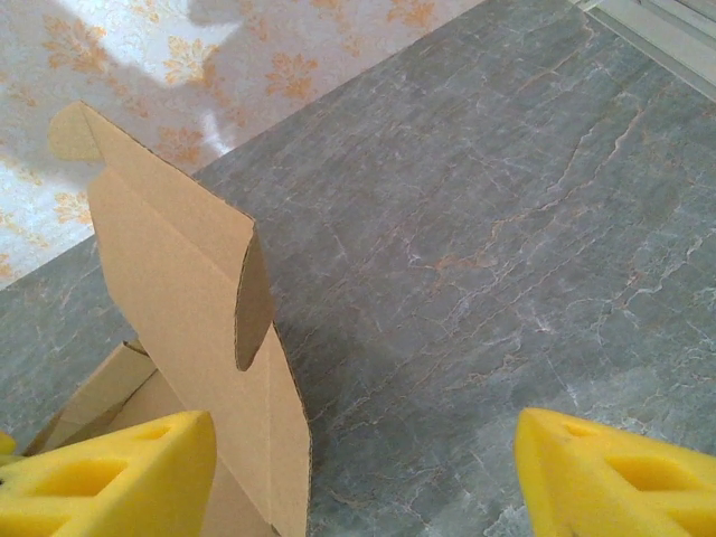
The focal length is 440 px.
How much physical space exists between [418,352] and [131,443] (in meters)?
0.224

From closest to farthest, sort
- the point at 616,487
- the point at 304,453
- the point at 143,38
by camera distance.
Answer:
the point at 616,487 < the point at 304,453 < the point at 143,38

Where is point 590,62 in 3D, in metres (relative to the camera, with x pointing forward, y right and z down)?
(0.344, 0.181, -0.161)

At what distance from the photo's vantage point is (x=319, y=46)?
432 millimetres

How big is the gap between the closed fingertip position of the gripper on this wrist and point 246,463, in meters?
0.169

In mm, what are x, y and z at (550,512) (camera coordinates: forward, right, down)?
(78, 34, 44)

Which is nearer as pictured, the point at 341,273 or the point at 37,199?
the point at 341,273

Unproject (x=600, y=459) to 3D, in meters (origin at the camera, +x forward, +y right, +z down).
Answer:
(0.068, 0.038, 0.031)

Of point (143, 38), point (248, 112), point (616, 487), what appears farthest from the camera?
point (248, 112)

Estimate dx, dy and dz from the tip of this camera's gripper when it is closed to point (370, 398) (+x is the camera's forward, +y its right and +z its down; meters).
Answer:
(0.189, 0.005, 0.051)

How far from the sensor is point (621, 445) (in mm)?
73

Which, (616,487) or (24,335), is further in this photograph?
(24,335)

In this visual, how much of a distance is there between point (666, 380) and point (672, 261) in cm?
7.0

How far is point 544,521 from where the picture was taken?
8.1cm

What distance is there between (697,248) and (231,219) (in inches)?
10.02

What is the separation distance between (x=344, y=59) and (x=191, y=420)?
0.438 m

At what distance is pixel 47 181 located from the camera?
46.2 cm

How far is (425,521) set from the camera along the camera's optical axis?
0.235 m

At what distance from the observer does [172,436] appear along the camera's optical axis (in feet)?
0.253

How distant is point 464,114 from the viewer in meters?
0.372

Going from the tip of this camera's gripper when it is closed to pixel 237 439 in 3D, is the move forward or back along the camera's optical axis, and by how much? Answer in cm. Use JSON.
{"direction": "forward", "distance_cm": 14.2}

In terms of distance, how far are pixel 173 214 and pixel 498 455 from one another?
208mm

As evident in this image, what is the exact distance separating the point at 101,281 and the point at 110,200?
0.776ft

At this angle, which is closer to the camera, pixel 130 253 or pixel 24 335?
pixel 130 253

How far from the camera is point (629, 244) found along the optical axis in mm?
263

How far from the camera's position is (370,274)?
0.330m

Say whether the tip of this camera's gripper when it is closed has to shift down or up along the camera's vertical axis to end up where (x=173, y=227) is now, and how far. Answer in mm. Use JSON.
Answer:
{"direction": "up", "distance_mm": 53}
